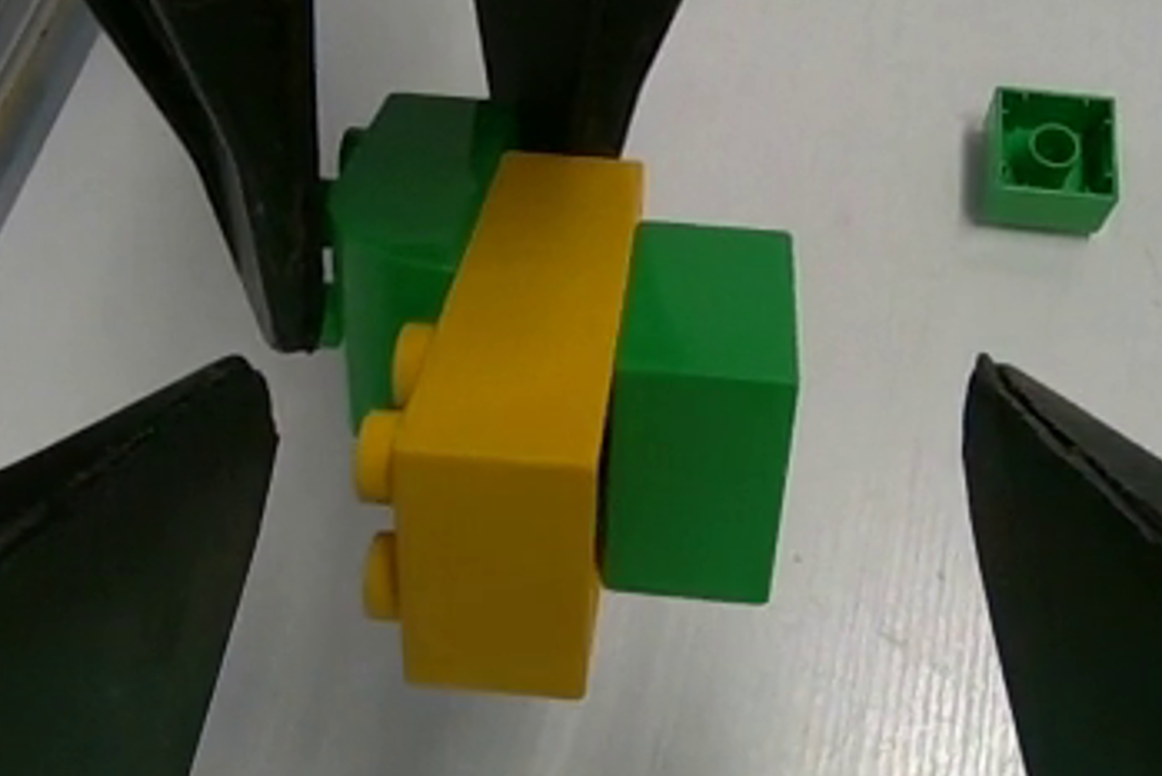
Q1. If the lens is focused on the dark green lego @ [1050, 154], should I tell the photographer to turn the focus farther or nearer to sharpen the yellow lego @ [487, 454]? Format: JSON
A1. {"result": "nearer"}

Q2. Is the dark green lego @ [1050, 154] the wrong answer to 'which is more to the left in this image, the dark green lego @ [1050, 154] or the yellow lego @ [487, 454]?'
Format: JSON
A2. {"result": "yes"}

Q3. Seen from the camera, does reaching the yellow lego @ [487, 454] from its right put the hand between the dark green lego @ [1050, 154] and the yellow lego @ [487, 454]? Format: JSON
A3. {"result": "yes"}

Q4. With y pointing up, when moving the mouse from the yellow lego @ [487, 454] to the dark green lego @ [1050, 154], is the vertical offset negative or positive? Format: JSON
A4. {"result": "positive"}

